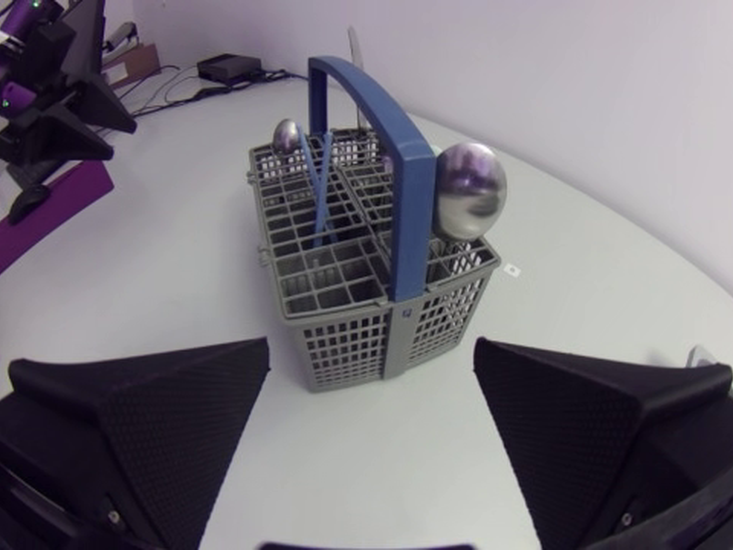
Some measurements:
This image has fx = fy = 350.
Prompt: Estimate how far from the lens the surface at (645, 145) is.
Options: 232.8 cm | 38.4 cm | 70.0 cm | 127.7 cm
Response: 38.4 cm

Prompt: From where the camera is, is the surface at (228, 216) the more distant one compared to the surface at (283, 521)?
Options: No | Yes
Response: Yes

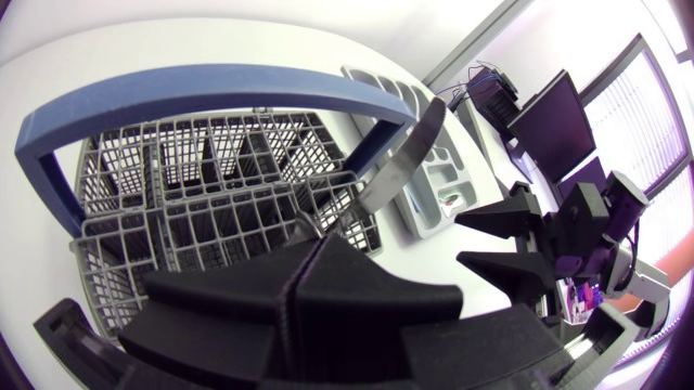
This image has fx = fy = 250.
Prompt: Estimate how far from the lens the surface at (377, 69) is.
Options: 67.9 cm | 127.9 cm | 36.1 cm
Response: 67.9 cm

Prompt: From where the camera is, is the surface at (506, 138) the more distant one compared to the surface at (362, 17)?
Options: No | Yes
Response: Yes

